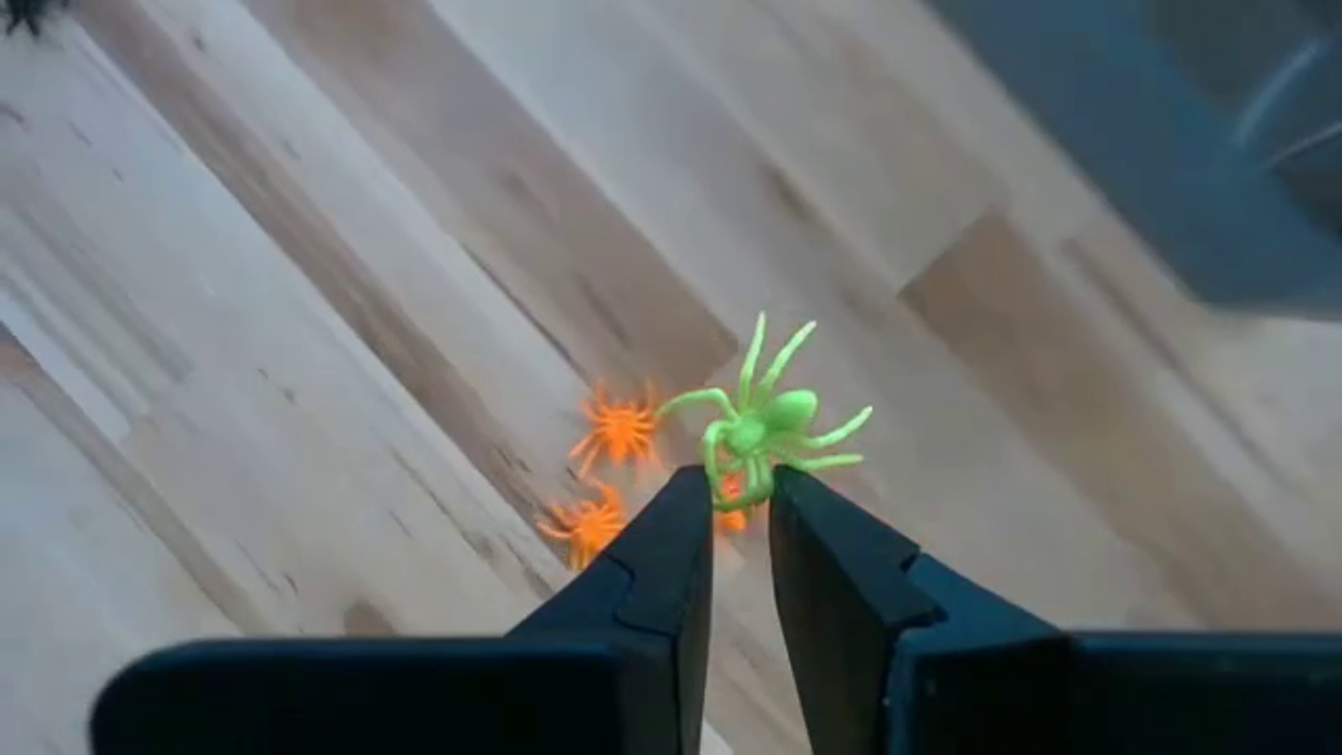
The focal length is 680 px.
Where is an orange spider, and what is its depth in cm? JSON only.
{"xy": [594, 523], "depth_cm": 21.4}
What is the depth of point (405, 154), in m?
0.21
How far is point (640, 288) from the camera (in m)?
0.21
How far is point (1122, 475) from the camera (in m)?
0.20
